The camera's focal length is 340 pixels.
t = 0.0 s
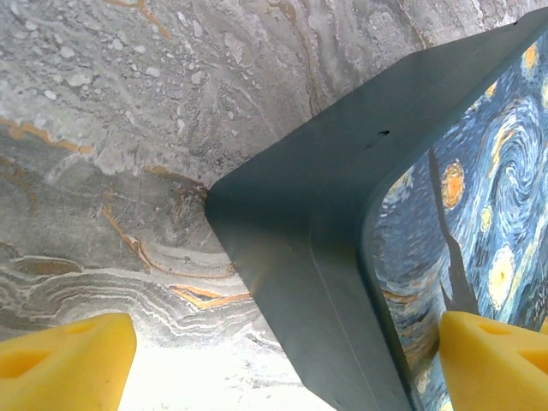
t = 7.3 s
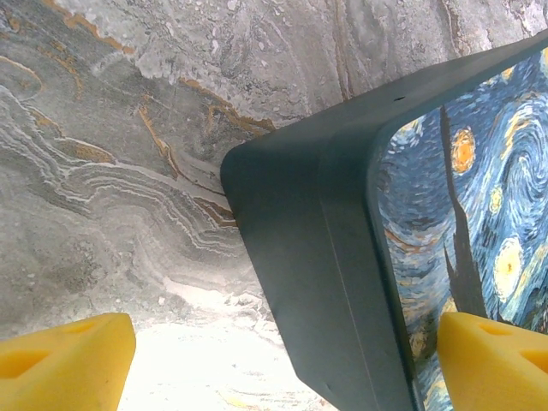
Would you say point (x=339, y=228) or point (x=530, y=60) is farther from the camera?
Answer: Point (x=530, y=60).
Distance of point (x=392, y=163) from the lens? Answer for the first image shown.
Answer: 74 millimeters.
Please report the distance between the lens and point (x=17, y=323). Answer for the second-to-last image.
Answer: 94 millimeters.
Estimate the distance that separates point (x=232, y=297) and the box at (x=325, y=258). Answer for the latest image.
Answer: 63 millimeters.
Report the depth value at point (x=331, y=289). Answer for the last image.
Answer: 95 millimeters.
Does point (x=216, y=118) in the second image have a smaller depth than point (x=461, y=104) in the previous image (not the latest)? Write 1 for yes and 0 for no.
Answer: 0
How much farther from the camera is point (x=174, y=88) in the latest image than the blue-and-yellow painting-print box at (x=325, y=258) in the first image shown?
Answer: 45 millimeters.
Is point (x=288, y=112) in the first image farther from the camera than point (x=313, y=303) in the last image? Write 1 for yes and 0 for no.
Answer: 1
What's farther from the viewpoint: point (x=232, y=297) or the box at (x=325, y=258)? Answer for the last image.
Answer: Point (x=232, y=297).
